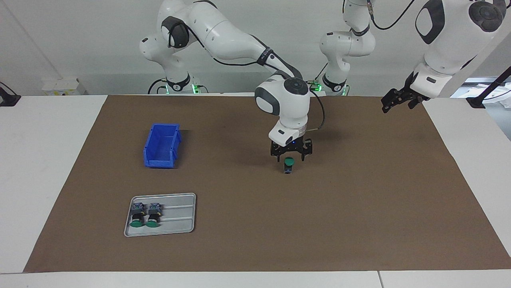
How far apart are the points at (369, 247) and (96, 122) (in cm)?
122.8
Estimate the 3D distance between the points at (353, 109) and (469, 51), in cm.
67.3
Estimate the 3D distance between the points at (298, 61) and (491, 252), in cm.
148.7
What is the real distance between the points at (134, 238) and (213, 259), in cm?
28.3
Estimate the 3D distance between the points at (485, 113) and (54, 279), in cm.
190.8
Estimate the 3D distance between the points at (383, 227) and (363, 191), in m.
0.141
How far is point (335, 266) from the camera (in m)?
0.792
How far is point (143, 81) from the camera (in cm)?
191.7
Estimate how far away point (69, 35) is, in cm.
159.3
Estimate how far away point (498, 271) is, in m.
0.799
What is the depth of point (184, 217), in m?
0.879
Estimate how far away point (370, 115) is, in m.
1.174
